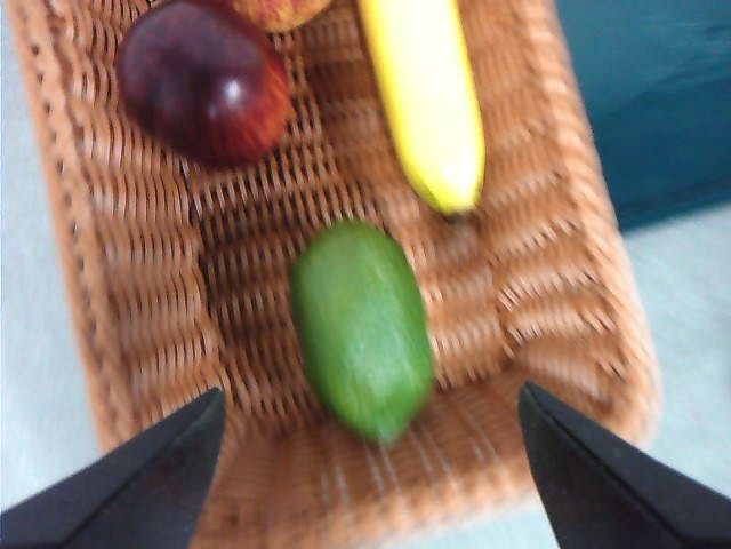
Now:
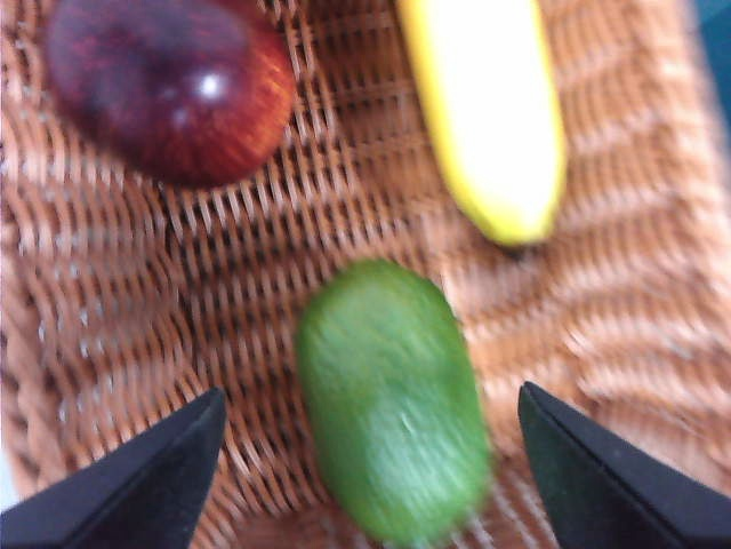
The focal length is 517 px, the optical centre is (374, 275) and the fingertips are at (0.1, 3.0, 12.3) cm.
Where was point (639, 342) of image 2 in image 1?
[544, 289]
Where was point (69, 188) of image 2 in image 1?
[124, 168]
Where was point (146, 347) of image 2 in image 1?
[174, 297]
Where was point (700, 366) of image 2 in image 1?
[584, 299]
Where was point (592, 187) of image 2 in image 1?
[506, 172]
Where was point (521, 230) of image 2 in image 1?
[456, 201]
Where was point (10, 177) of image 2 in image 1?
[87, 154]
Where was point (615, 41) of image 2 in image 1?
[516, 69]
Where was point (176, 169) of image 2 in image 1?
[208, 151]
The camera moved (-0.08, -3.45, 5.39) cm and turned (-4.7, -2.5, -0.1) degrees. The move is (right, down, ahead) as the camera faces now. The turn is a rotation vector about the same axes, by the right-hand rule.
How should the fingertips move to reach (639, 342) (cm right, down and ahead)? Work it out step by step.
Same point in image 1: (544, 289)
Lens distortion: small
Without the rotation = (544, 289) rotated by (4.7, 2.5, 0.1) degrees = (570, 247)
Parallax in y = 247 - 342 = -95 px
Pixels from centre = 247 - 275 = -28 px
Depth = (focal length · move down - pixels from centre · move ahead) / parallax = (517 · (-3.45) - (-28) · 5.39) / (-95) = (-1783.65 - (-150.92)) / (-95) = -1632.73 / (-95) = 17.2 cm
Right of the camera = (x - centre x) · depth / focal length = (639 - 374) · 17.2 / 517 = 8.8 cm
Down from the camera = (y - centre y) · depth / focal length = (342 - 275) · 17.2 / 517 = 2.2 cm
From the fingertips = (right, down, depth) - fingertips = (8.8, 2.2, 17.2) - (0.1, 3.0, 12.3) = (8.7, -0.8, 4.9) cm
Would closing now pinch that exact spot? no
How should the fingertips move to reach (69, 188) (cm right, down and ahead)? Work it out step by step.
Same point in image 1: (124, 168)
Lens distortion: small
Without the rotation = (124, 168) rotated by (4.7, 2.5, 0.1) degrees = (147, 125)
Parallax in x = 147 - 69 = 78 px
Pixels from centre = 147 - 374 = -227 px
Depth = (focal length · move right - pixels from centre · move ahead) / parallax = (517 · (-0.08) - (-227) · 5.39) / 78 = (-41.36 - (-1223.53)) / 78 = 1182.17 / 78 = 15.2 cm
Right of the camera = (x - centre x) · depth / focal length = (69 - 374) · 15.2 / 517 = -9.0 cm
Down from the camera = (y - centre y) · depth / focal length = (188 - 275) · 15.2 / 517 = -2.6 cm
From the fingertips = (right, down, depth) - fingertips = (-9.0, -2.6, 15.2) - (0.1, 3.0, 12.3) = (-9.1, -5.6, 2.9) cm
Would closing now pinch that exact spot? no
